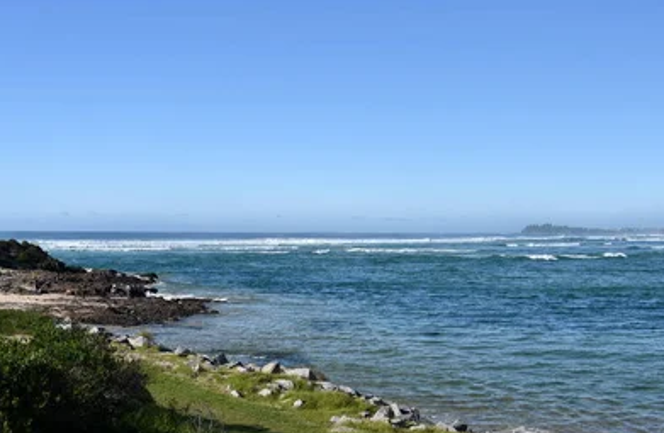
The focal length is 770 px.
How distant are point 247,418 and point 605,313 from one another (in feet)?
75.3

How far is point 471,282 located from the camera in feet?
165

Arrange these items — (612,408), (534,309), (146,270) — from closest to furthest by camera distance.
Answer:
1. (612,408)
2. (534,309)
3. (146,270)

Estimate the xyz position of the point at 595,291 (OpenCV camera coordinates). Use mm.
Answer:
(14841, 4220, 42911)

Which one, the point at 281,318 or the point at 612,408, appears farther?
the point at 281,318

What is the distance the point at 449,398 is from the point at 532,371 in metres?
3.76

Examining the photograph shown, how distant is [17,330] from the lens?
69.5ft

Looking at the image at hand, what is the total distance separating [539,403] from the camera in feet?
53.6

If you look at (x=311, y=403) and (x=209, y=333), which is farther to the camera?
(x=209, y=333)

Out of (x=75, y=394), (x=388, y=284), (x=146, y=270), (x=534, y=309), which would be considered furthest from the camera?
(x=146, y=270)

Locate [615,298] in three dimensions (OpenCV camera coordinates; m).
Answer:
(14.56, 4.19, 39.01)

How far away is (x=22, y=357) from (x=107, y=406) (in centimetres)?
120

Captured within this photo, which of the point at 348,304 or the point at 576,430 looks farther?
the point at 348,304

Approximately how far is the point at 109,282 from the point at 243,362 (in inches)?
916

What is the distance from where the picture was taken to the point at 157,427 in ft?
32.4

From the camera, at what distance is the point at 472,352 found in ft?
74.1

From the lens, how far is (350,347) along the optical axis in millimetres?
24276

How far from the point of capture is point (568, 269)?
211 feet

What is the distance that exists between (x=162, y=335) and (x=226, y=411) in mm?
13753

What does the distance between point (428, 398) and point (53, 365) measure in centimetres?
1049

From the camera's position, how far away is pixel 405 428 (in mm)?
13497

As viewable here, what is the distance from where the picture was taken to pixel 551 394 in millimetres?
17105

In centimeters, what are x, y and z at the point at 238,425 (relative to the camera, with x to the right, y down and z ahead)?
(-158, 355, 1317)
